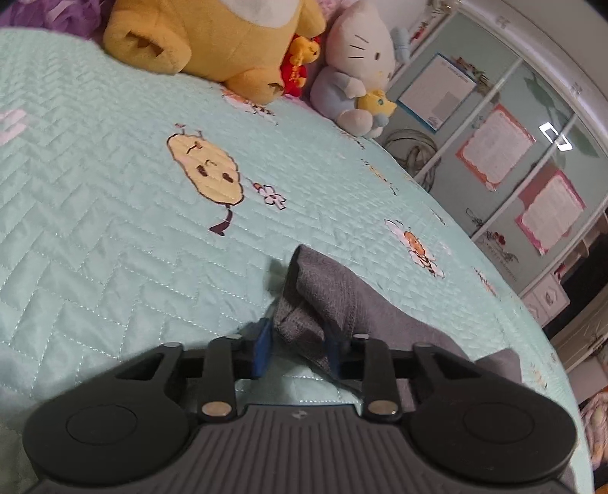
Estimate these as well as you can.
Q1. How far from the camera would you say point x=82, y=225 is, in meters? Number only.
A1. 0.117

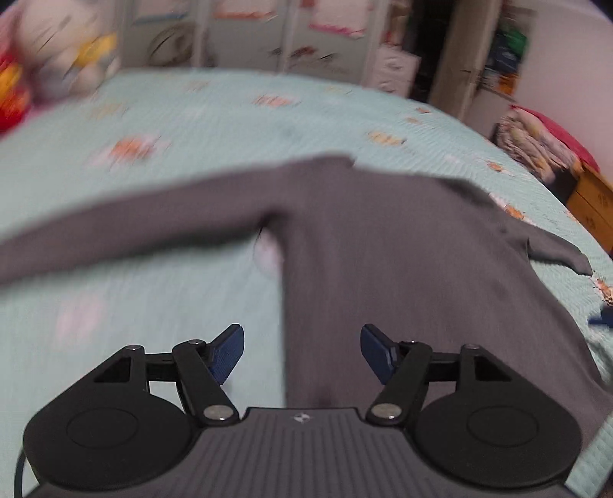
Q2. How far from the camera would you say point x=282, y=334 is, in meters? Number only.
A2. 0.217

